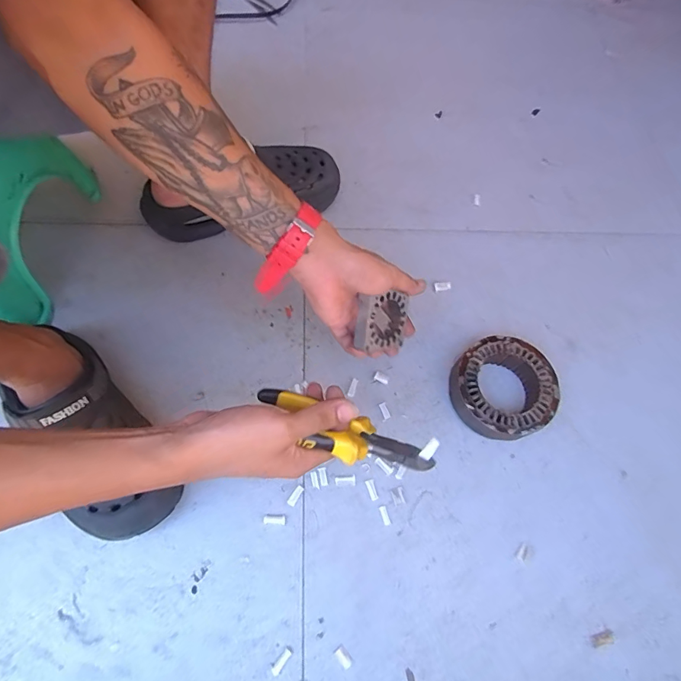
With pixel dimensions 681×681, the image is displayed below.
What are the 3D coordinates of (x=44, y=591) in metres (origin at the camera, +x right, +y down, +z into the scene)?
(-0.298, 0.253, 0.437)

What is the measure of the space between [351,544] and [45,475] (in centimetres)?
31.3

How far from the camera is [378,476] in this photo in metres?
0.499

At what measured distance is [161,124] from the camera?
326mm

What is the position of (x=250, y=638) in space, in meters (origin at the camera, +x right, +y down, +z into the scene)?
(-0.090, 0.297, 0.433)

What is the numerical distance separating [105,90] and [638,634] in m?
0.701

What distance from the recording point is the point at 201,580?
0.449 m

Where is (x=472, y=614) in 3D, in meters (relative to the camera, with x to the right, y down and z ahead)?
(0.138, 0.285, 0.452)

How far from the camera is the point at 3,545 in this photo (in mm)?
448

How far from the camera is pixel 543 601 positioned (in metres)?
0.463

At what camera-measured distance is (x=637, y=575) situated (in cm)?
47.4

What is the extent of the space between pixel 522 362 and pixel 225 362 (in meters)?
0.367

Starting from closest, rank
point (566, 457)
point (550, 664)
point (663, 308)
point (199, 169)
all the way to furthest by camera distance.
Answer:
point (199, 169) < point (550, 664) < point (566, 457) < point (663, 308)

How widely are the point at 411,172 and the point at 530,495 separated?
504 millimetres

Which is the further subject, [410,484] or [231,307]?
[231,307]

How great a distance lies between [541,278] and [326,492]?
42.5cm

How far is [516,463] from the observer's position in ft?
1.701

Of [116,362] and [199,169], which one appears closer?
[199,169]

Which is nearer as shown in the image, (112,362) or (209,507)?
(209,507)

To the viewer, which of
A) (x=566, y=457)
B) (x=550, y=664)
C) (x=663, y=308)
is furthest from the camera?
(x=663, y=308)

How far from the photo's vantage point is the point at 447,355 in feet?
1.885

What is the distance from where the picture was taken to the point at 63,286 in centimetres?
58.3

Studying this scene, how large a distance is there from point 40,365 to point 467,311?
0.502 metres
